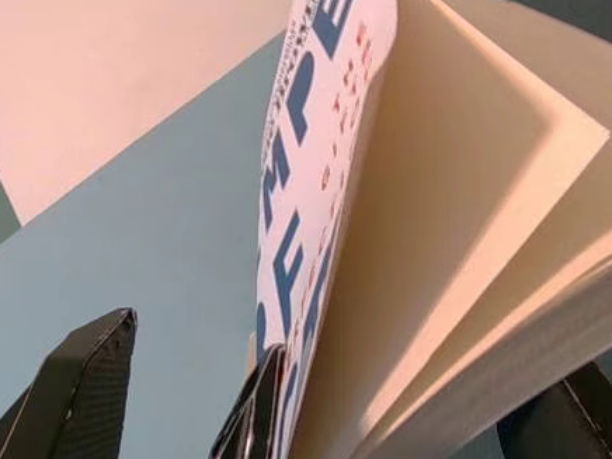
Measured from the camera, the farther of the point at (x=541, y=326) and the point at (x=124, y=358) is the point at (x=124, y=358).
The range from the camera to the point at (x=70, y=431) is 0.072 metres.
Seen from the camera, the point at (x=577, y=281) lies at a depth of 0.074 metres.
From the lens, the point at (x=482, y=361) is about 0.077 metres away.
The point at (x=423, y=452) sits 0.084 metres from the camera.
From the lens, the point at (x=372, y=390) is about 0.086 metres away.
